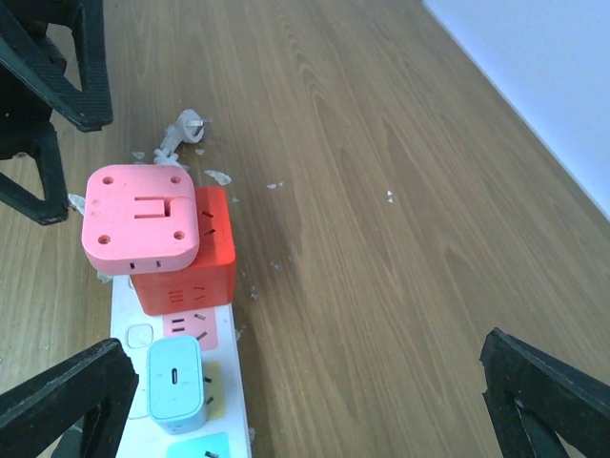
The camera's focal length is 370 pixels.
* **end effector tip to the red switch block at x=204, y=285 distance:** 5.8 in
* **lateral correction for the plug at x=140, y=228:** Left
* **forward fingertip travel left to the plug at x=140, y=228:** 4.1 in
